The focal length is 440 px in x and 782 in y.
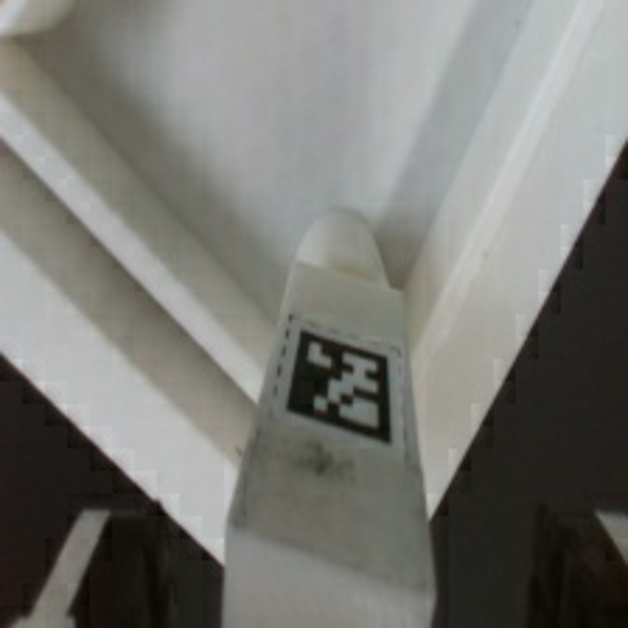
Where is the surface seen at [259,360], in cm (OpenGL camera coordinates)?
(-1.8, -0.9, -13.6)

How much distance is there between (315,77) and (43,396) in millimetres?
119

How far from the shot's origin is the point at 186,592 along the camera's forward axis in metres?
0.182

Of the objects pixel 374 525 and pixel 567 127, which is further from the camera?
pixel 567 127

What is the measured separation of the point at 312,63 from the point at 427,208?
4.7cm

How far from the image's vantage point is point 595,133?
0.399 feet

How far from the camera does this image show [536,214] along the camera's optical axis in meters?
0.125

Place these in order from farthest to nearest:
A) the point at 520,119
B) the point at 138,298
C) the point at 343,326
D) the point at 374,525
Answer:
the point at 138,298
the point at 520,119
the point at 343,326
the point at 374,525

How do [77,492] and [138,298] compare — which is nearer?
[138,298]

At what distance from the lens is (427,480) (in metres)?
0.141

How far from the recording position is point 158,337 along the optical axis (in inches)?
5.66

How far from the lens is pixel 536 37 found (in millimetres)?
129

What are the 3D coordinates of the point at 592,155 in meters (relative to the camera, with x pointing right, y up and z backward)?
(0.076, 0.024, -0.123)

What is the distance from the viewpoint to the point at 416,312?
0.140 metres

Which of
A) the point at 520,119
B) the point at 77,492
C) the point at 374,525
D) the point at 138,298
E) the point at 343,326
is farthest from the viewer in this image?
the point at 77,492

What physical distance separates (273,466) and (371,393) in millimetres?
24

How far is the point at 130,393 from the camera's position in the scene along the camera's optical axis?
135mm

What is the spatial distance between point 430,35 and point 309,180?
46mm

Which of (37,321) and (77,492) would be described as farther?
(77,492)

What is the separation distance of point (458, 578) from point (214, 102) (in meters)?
0.142

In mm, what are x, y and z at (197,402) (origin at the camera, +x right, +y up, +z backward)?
(-39, -17, -143)

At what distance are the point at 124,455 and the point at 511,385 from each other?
13.7cm

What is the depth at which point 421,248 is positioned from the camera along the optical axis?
153 mm
